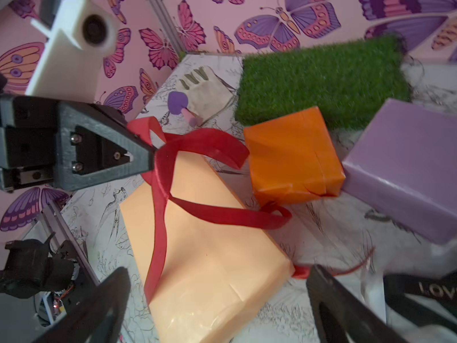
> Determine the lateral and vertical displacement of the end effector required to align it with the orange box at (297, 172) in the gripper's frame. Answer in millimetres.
right by 122 and down by 50
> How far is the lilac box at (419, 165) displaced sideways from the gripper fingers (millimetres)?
right by 251
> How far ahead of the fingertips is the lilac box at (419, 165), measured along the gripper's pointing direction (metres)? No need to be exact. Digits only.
0.16
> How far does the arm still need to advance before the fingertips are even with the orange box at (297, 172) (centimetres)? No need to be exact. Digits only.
20
